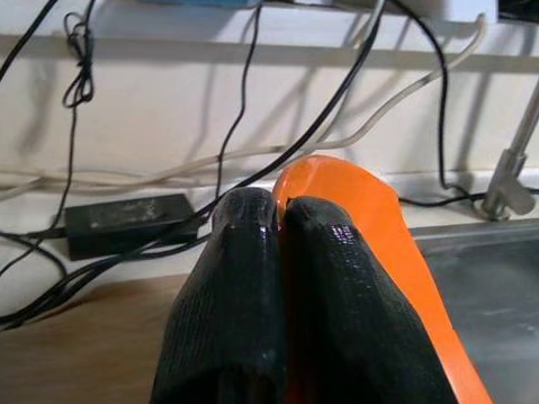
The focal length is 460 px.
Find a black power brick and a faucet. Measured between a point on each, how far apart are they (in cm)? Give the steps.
Black power brick: at (99, 230), depth ≈ 44.3 cm
Faucet: at (508, 192), depth ≈ 55.4 cm
Offset in the image plane ≈ 46.3 cm
Depth offset = 55.4 - 44.3 = 11.1 cm
Distance = √(offset in the image plane² + depth offset²) = √(46.3² + 11.1²) = 47.6 cm
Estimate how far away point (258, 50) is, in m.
0.48
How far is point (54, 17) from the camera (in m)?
0.39
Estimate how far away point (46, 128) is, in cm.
45.3
